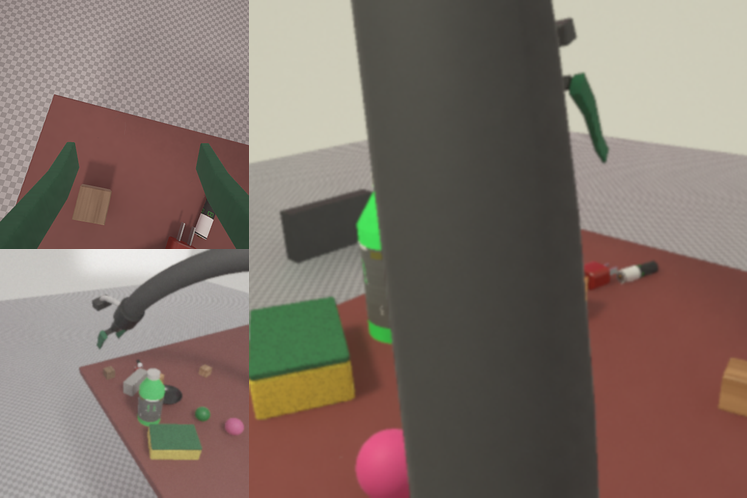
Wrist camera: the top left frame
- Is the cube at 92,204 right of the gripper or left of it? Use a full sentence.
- To reach the cube at 92,204, the hand has to go left.
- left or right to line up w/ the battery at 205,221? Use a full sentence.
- With the gripper as reference, the battery at 205,221 sits to the right.
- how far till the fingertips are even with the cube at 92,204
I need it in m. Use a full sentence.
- Along where the gripper points, the separation between its tips and the cube at 92,204 is 0.027 m.
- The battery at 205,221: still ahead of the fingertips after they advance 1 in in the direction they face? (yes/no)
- yes
